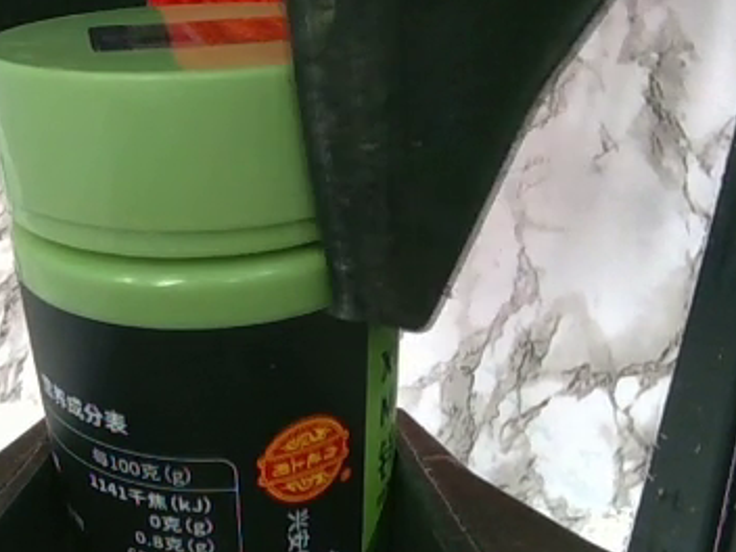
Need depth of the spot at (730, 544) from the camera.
It's 345 mm away.
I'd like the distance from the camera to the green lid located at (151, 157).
It's roughly 76 mm from the lens.
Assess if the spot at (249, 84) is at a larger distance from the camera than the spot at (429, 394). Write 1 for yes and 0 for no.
0
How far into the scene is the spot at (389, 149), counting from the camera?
It's 73 mm away.
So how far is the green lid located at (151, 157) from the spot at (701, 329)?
About 370 mm apart.
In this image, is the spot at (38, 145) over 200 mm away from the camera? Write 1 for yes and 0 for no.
0
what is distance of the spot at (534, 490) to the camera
Roughly 349 mm from the viewpoint.
